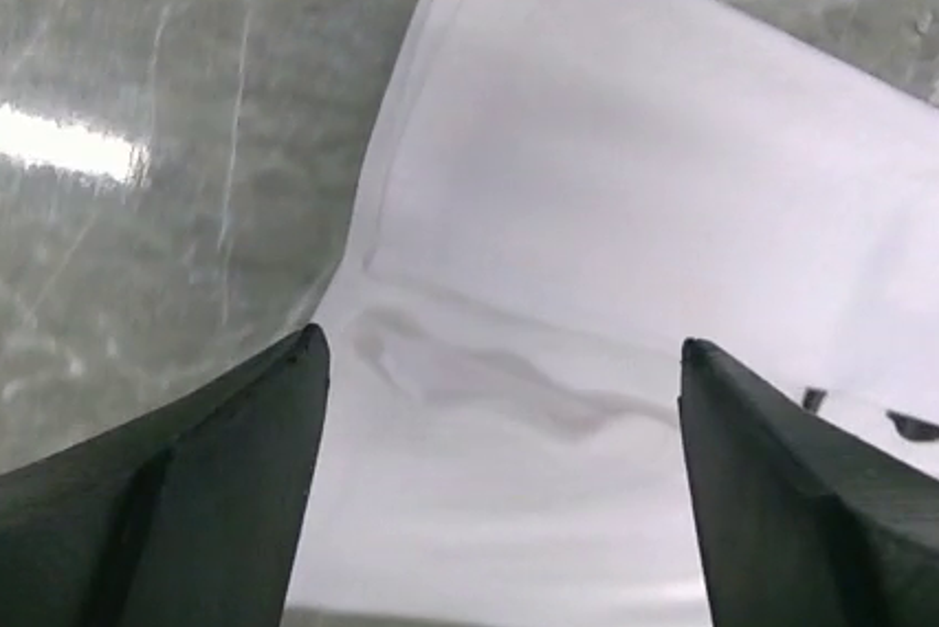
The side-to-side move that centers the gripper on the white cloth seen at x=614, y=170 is 3 cm right.
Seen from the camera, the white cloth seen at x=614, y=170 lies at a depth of 29 cm.
